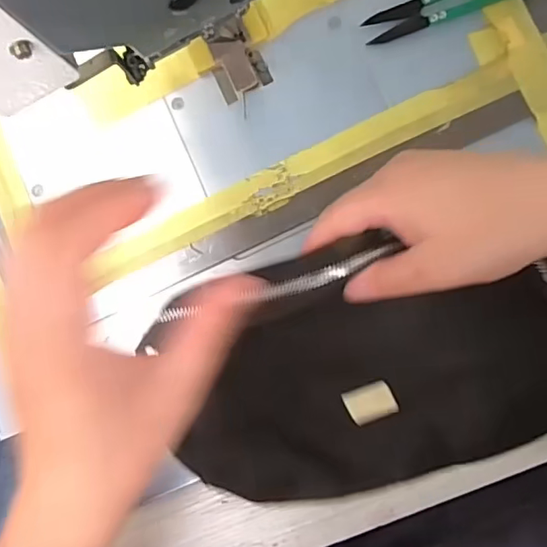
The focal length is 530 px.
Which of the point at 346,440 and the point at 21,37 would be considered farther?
the point at 346,440

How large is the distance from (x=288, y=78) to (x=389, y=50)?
6.6cm

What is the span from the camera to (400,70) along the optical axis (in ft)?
1.115

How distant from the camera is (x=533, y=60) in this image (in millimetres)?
324

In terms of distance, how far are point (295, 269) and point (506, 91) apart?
17.4 cm

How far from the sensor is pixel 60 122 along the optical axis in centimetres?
37.4

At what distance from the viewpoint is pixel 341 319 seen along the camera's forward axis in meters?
0.321

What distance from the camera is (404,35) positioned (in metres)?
0.339

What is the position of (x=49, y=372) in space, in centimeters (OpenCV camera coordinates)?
(-7.7, 3.4, 18.4)

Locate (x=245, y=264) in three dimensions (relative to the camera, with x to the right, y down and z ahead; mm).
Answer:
(-18, -6, 352)

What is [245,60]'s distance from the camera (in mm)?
352

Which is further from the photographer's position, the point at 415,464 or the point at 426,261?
the point at 415,464

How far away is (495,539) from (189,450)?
17.8cm

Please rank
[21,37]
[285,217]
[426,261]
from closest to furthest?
[21,37] → [426,261] → [285,217]

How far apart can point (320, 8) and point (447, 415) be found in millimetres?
270

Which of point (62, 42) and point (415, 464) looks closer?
point (62, 42)

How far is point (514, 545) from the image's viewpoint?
0.876 feet

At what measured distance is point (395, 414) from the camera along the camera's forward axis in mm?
322

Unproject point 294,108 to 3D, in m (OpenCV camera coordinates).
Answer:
(0.014, -0.108, 0.349)

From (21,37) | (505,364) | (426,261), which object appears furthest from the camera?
(505,364)

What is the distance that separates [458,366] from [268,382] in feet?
0.373

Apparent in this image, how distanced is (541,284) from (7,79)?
280mm

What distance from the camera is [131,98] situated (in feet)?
1.222
